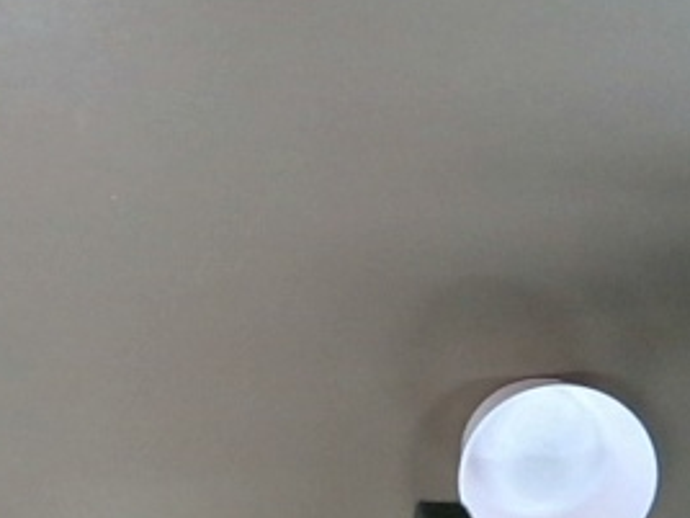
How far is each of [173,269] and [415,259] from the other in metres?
0.152

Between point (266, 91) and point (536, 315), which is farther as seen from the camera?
point (536, 315)

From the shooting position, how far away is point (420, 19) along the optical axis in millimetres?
611

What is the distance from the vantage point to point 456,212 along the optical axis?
640 mm

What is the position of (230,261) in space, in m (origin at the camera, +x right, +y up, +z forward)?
(-0.074, -0.001, 0.632)

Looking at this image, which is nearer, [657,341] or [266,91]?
[266,91]

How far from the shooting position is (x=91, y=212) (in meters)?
0.615

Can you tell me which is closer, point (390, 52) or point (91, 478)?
point (390, 52)

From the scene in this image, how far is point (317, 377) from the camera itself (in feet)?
2.149

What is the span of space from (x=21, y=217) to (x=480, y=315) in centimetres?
29.7

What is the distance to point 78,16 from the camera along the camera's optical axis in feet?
1.928

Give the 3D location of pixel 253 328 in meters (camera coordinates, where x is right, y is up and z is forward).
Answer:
(-0.060, -0.044, 0.643)

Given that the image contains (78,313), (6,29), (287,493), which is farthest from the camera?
(287,493)

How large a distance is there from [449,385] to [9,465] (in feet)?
0.961

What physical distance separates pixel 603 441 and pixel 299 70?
30.4 cm

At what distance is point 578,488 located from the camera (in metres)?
0.683

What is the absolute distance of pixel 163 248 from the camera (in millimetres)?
626

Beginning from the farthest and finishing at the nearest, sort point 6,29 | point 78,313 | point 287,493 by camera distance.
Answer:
point 287,493, point 78,313, point 6,29

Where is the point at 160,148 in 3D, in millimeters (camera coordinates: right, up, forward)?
(-115, 69, 611)

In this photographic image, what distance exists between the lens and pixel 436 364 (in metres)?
0.661

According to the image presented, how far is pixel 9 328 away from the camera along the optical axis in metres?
0.626

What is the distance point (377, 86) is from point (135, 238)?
0.584 ft

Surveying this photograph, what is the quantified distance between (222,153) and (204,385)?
151 mm
